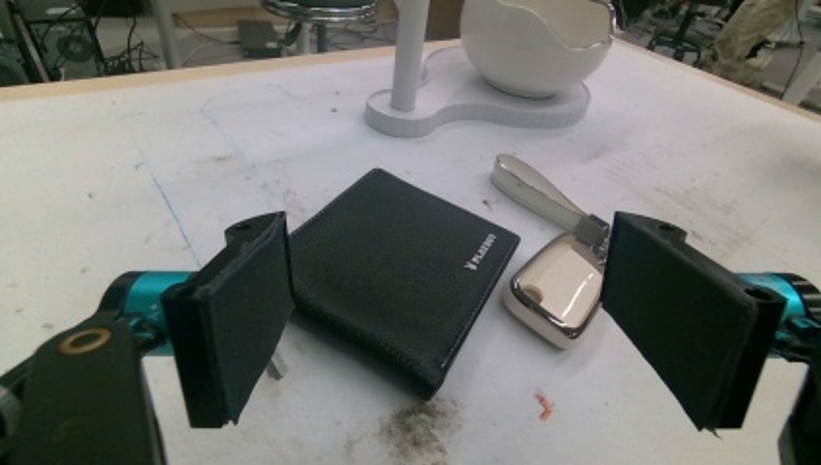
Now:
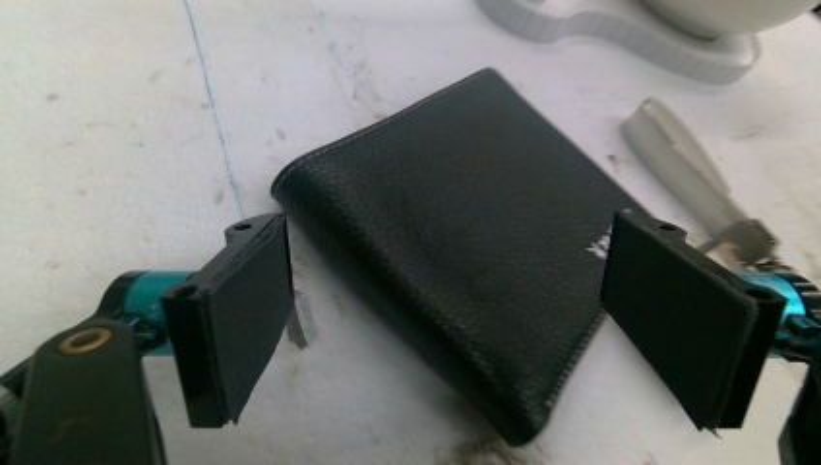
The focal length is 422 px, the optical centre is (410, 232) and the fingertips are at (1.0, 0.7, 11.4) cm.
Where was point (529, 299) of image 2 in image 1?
[422, 307]
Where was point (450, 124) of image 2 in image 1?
[352, 214]
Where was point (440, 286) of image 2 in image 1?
[356, 313]
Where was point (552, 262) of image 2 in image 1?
[437, 280]
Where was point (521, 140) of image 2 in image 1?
[407, 210]
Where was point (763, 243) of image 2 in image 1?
[601, 228]
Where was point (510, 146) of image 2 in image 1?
[398, 216]
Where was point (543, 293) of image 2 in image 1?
[433, 302]
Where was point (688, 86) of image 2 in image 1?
[542, 134]
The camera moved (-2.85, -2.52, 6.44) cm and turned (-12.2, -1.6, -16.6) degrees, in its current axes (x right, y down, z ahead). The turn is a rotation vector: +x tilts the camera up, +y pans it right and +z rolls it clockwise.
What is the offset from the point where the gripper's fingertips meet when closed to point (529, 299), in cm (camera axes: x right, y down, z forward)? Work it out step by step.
Same point in image 1: (422, 307)
Lens distortion: small
Without the rotation = (422, 307) rotated by (12.2, 1.6, 16.6) degrees = (425, 220)
Disparity in x = 425 - 529 = -104 px
Pixels from centre = 425 - 410 = 15 px
Depth = (focal length · move right - pixels from centre · move ahead) / disparity = (422 · (-2.85) - 15 · 6.44) / (-104) = (-1202.7 - 96.6) / (-104) = -1299.3 / (-104) = 12.5 cm
Right of the camera = (x - centre x) · depth / focal length = (529 - 410) · 12.5 / 422 = 3.5 cm
Down from the camera = (y - centre y) · depth / focal length = (299 - 232) · 12.5 / 422 = 2.0 cm
From the fingertips = (right, down, depth) - fingertips = (3.5, 2.0, 12.5) - (1.0, 0.7, 11.4) = (2.5, 1.3, 1.1) cm
Between the fingers? maybe
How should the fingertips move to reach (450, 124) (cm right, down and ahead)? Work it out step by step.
Same point in image 1: (352, 214)
Lens distortion: small
Without the rotation = (352, 214) rotated by (12.2, 1.6, 16.6) degrees = (383, 108)
Disparity in x = 383 - 450 = -67 px
Pixels from centre = 383 - 410 = -27 px
Depth = (focal length · move right - pixels from centre · move ahead) / disparity = (422 · (-2.85) - (-27) · 6.44) / (-67) = (-1202.7 - (-173.88)) / (-67) = -1028.82 / (-67) = 15.4 cm
Right of the camera = (x - centre x) · depth / focal length = (450 - 410) · 15.4 / 422 = 1.5 cm
Down from the camera = (y - centre y) · depth / focal length = (124 - 232) · 15.4 / 422 = -3.9 cm
From the fingertips = (right, down, depth) - fingertips = (1.5, -3.9, 15.4) - (1.0, 0.7, 11.4) = (0.5, -4.6, 4.0) cm
Between the fingers? no
